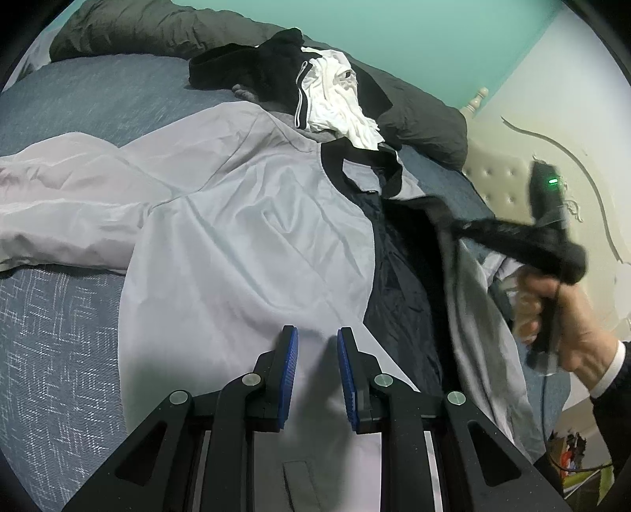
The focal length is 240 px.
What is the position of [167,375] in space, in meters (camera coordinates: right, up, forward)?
(-0.072, -0.051, 0.093)

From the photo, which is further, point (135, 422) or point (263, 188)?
point (263, 188)

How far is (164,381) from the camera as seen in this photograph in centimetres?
9.1

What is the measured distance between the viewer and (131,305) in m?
0.10

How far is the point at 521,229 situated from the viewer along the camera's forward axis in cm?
16.7

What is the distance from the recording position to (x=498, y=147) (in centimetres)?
87.5

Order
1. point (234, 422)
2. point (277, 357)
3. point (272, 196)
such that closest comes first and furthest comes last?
point (234, 422), point (277, 357), point (272, 196)

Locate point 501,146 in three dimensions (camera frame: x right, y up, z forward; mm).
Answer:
(953, 639, 858)

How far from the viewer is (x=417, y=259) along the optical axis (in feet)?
1.03

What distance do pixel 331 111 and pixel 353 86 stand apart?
0.628 feet

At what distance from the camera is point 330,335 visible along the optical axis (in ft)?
0.46

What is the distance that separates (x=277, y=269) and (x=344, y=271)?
0.272 ft

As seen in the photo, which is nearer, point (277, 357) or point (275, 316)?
point (277, 357)

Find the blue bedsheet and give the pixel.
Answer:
(59, 335)

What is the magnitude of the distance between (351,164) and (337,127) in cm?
8.4

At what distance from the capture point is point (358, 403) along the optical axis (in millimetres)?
71

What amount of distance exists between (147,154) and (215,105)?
249 mm

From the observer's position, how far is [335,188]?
1.026 feet
